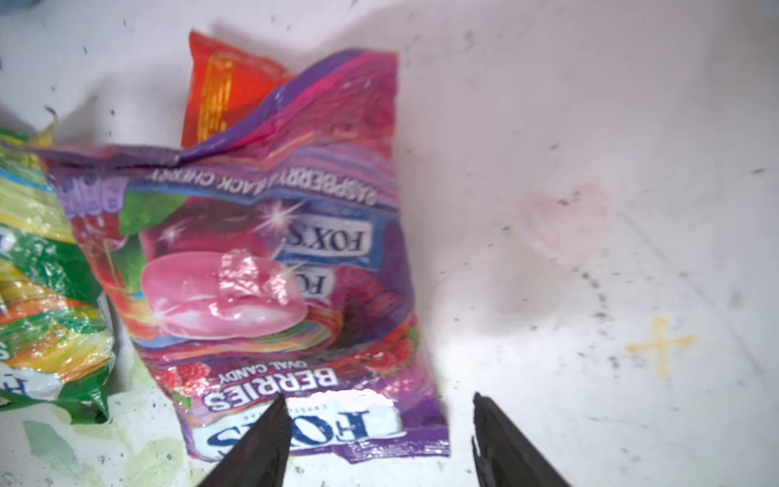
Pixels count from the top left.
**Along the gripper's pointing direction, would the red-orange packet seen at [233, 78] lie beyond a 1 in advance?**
yes

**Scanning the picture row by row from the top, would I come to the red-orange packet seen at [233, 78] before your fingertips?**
yes

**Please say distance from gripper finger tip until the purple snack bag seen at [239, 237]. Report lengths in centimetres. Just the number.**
7.1

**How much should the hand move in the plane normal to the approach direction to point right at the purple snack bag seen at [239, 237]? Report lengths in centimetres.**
4.2 left, 5.5 up

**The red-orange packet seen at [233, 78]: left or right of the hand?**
left

